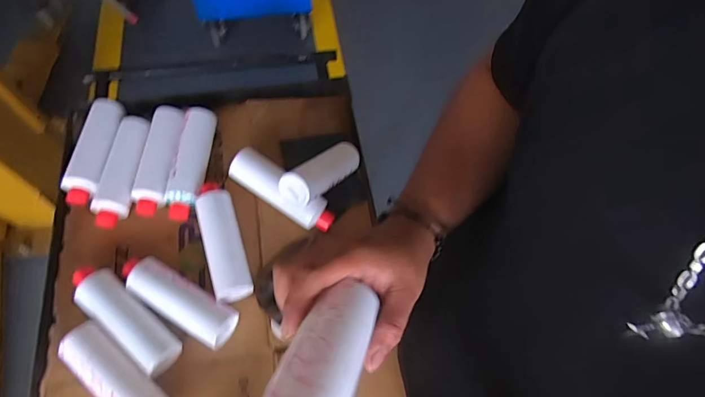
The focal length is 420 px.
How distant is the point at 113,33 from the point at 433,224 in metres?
2.036

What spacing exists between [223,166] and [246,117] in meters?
0.104

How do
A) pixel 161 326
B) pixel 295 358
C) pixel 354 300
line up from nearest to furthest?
1. pixel 295 358
2. pixel 354 300
3. pixel 161 326

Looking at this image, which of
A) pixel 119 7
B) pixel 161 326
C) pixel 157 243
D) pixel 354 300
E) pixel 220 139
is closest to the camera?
pixel 354 300

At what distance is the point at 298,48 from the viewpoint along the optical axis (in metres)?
1.896

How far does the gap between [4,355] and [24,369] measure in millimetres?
74

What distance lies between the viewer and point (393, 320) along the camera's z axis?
0.307 metres

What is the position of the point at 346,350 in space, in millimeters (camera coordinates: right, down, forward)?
(-4, 96, 265)

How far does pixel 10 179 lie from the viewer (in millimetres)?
1232

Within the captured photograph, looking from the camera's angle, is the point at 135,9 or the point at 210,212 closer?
the point at 210,212

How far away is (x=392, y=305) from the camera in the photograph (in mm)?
313

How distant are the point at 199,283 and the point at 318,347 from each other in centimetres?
38.2

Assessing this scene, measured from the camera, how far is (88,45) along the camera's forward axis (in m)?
1.785

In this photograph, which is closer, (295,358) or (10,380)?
(295,358)

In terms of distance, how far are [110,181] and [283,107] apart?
0.296 meters

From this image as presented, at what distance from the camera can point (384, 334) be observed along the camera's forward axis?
0.988ft

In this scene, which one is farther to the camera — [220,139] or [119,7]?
[119,7]

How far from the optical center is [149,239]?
62.1 centimetres

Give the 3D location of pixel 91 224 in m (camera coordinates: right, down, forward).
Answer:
(-0.383, 0.038, 0.615)

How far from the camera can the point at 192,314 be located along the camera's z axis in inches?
20.93

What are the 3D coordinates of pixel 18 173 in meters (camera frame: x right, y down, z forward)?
(-0.987, -0.073, 1.239)

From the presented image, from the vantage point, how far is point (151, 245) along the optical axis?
2.038ft

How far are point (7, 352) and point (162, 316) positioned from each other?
1.249 m
